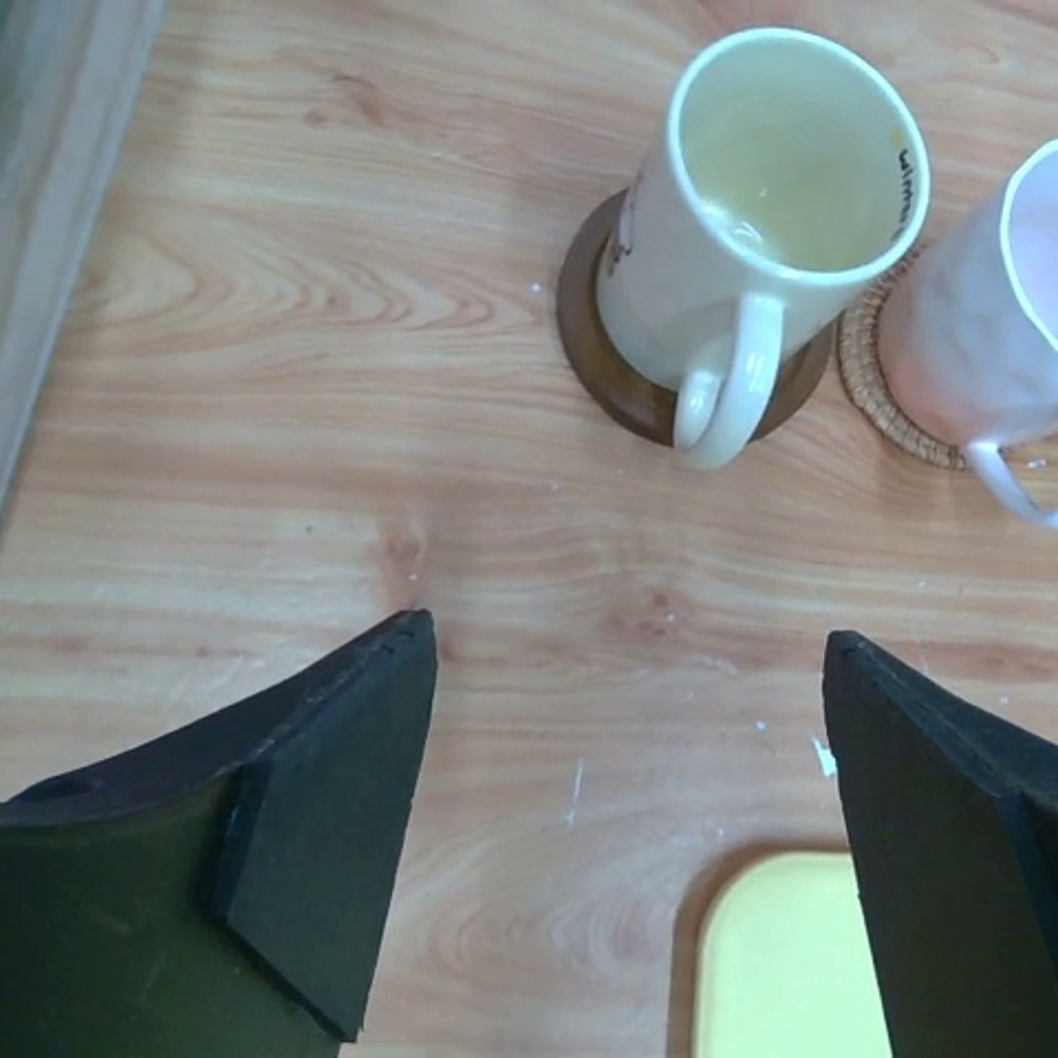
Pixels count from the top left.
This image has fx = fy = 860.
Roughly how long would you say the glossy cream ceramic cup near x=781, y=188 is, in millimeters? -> Around 120 mm
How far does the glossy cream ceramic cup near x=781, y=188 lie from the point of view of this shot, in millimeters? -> Around 302 mm
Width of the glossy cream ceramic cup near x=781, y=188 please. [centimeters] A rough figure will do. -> Around 7 cm
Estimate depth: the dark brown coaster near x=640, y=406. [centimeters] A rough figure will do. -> Around 32 cm
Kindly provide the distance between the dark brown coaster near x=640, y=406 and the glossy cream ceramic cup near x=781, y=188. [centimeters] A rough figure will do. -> Around 9 cm
